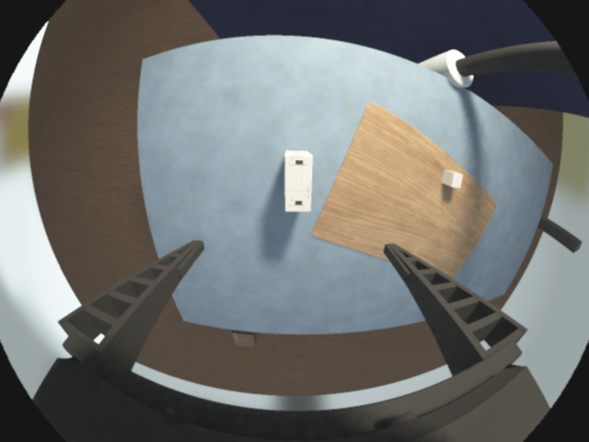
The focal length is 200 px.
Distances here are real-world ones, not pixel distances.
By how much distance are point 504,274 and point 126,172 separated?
8.220 feet

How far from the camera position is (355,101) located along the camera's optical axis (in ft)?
0.972

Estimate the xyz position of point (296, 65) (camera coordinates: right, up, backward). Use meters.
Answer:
(0.004, 0.269, -0.269)

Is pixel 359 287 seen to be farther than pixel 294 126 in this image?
Yes

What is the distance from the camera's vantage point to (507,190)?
1.178 ft

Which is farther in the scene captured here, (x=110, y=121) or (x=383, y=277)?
(x=110, y=121)

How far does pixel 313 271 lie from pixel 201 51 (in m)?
0.524

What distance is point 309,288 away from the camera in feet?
1.520

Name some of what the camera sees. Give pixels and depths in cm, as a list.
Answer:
- box (298, 180): 25.9 cm
- block (452, 179): 31.8 cm

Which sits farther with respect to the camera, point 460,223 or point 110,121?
point 110,121

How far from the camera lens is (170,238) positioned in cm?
40.0

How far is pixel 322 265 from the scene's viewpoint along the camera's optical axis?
0.435m

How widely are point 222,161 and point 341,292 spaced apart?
41.0 centimetres

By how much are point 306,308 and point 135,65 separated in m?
1.893

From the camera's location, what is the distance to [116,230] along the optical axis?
1.355m

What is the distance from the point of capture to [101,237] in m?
1.383

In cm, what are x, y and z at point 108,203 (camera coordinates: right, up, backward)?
(-171.7, 16.5, -123.9)

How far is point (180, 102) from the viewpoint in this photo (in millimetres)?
284
